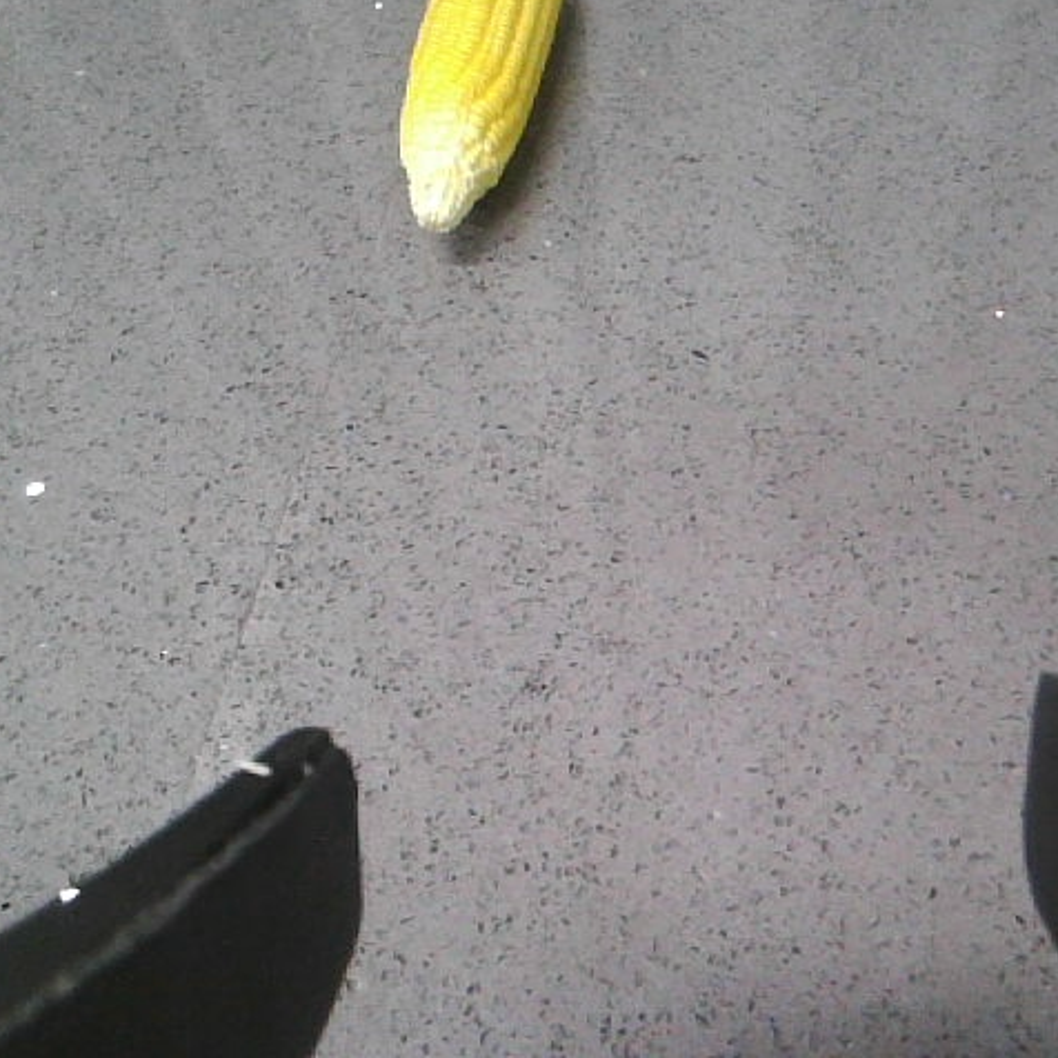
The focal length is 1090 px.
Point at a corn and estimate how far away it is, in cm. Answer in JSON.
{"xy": [485, 41], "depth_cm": 41.6}
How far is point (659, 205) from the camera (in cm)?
42.2
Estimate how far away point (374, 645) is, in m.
0.30
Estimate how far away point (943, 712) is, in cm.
29.0
